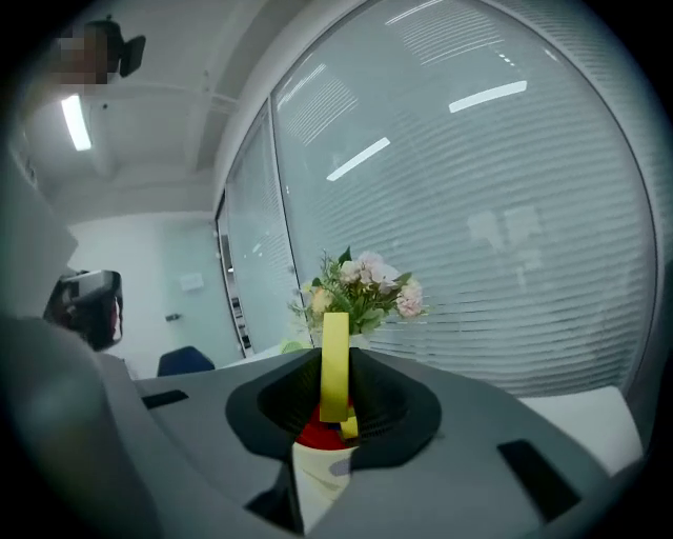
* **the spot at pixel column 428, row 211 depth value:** 12.4 inches
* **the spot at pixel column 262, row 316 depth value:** 40.0 inches
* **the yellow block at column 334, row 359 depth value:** 3.8 inches
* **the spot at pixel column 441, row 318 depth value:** 12.9 inches
